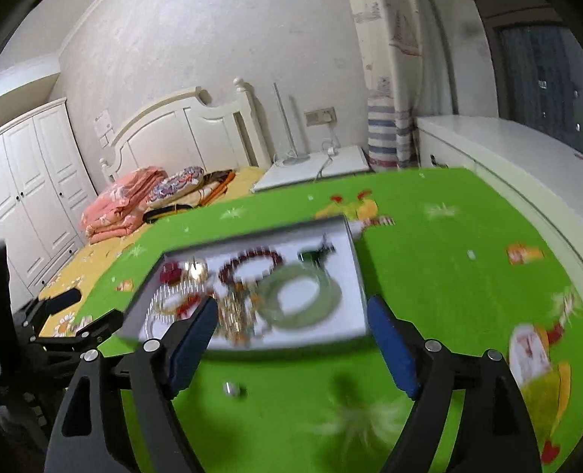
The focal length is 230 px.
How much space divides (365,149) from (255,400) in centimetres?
134.5

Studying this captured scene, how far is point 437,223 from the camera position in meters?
0.266

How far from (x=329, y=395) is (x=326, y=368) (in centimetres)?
2.4

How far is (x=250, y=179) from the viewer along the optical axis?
1.215 metres

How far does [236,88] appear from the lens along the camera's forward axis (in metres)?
1.150

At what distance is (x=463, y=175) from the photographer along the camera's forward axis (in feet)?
1.162

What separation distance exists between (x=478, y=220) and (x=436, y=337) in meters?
0.197

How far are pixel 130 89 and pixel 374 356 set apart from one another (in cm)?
205.7

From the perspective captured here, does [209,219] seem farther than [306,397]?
Yes

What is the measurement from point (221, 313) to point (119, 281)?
311mm

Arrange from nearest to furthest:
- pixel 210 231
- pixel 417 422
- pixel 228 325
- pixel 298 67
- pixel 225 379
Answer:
pixel 417 422 < pixel 225 379 < pixel 228 325 < pixel 210 231 < pixel 298 67

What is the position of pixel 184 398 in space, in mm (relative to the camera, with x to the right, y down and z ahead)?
(-101, 152, 162)

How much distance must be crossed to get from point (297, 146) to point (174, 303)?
122.6 cm

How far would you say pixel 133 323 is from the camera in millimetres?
244

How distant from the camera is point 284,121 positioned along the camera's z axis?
1188 mm

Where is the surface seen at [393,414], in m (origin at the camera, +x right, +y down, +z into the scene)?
(0.071, 0.124, 0.115)

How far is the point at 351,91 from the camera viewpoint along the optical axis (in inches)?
42.09

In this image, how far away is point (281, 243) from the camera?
316 mm

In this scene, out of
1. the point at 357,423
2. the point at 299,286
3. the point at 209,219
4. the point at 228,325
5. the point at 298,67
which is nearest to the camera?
the point at 357,423

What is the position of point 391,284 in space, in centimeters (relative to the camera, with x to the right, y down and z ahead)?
(10.0, 4.8, 21.4)

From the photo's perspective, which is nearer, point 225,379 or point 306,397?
point 306,397

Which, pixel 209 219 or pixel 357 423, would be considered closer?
pixel 357 423

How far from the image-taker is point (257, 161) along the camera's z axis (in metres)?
1.370
